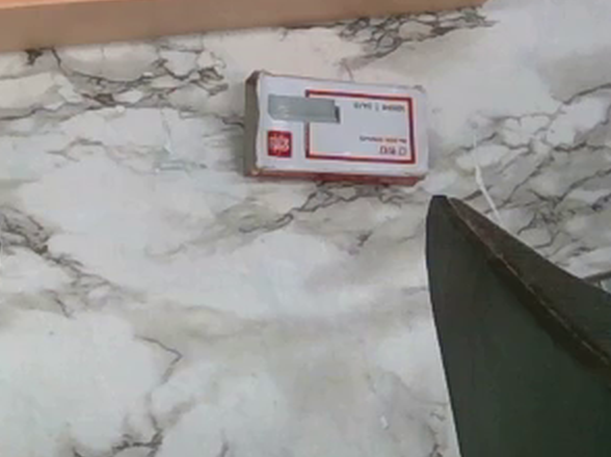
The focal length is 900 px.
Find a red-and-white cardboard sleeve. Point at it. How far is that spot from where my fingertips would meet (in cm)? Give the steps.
Where the fingertips would meet: pixel (207, 218), depth ≈ 14.9 cm
Red-and-white cardboard sleeve: pixel (335, 125), depth ≈ 34.1 cm
Forward = object depth - fingertip depth = 34.1 - 14.9 = 19.2 cm
Right of the fingertips ≈ 3.9 cm
Down from the fingertips ≈ -1.1 cm
Distance = √(forward² + right² + down²) = √(19.2² + 3.9² + (-1.1)²) = 19.6 cm
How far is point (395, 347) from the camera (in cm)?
33.7
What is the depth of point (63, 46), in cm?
34.4
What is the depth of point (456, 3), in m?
0.379
